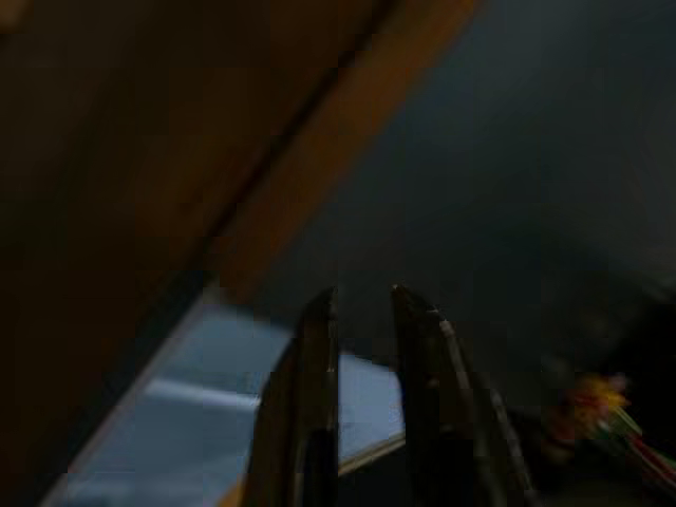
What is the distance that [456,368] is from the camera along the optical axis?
77mm

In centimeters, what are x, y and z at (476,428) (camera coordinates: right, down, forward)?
(2.1, 2.8, 6.8)

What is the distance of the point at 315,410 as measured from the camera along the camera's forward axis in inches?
2.72

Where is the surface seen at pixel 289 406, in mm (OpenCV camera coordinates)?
(-9, 25, 71)

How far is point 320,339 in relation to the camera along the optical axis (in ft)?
0.269

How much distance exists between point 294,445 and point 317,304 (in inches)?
1.27

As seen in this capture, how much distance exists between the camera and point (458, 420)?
0.068 metres

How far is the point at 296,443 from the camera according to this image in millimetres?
66

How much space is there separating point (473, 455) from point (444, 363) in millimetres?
17

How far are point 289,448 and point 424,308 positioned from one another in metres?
0.043

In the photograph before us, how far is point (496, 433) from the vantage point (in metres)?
0.069

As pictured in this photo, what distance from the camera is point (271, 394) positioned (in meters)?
0.075

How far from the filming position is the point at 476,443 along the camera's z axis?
0.217ft

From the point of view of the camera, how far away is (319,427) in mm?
68

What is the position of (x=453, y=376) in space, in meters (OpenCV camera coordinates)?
(0.019, 0.022, 0.075)
